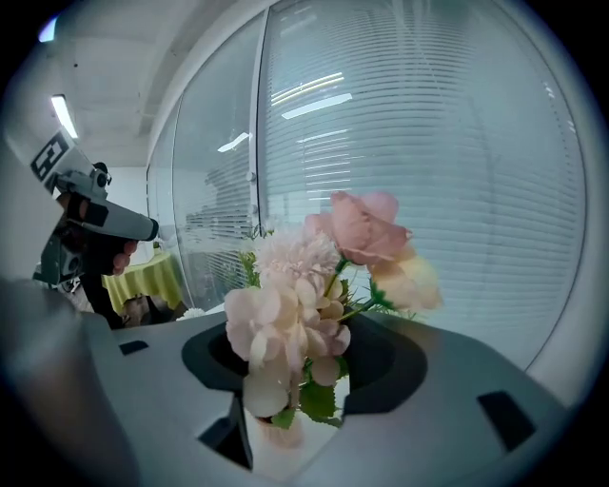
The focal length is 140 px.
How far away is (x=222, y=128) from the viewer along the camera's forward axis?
0.514 m

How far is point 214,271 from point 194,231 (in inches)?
12.17

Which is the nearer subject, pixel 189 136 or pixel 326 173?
pixel 326 173

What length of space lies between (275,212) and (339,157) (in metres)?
0.249

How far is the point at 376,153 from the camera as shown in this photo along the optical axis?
0.915 ft

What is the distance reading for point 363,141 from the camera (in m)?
0.286

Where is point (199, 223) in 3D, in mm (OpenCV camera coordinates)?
(-625, -96, 744)

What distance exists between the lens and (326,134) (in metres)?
0.324

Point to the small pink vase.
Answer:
[277,433]

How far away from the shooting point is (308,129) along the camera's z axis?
0.343 meters

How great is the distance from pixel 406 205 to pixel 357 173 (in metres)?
0.134

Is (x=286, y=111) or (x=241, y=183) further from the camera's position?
(x=241, y=183)

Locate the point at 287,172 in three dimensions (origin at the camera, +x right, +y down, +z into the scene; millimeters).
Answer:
(-49, -197, 402)

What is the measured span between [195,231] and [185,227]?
218 millimetres

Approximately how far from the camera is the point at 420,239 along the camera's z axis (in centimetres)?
26.7

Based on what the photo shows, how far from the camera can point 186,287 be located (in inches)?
46.89

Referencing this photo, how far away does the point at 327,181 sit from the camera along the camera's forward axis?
0.349 m
